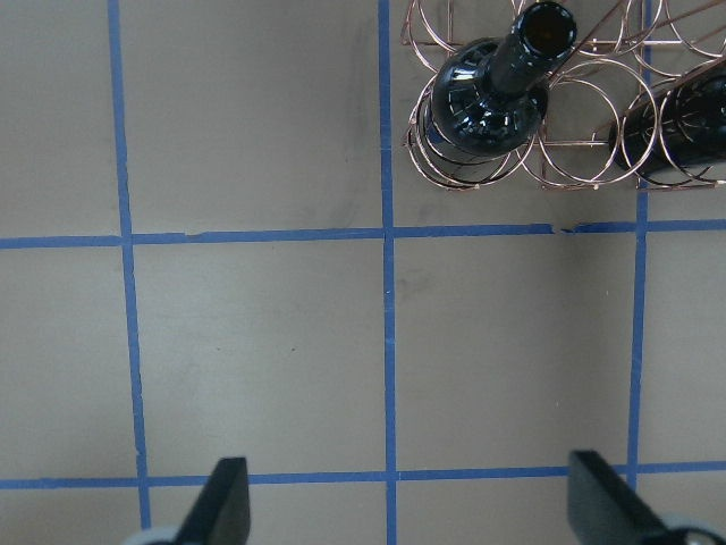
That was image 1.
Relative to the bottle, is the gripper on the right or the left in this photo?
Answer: left
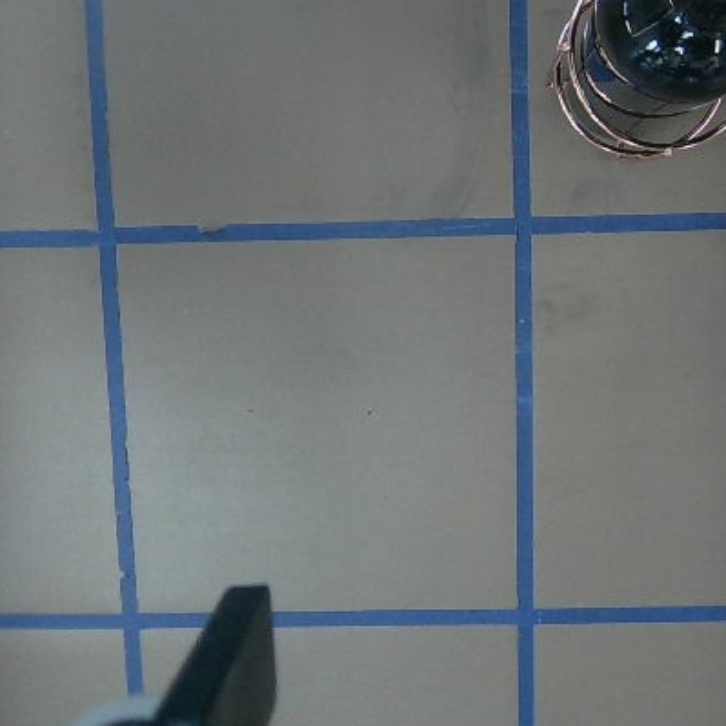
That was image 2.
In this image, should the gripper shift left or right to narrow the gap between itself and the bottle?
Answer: right
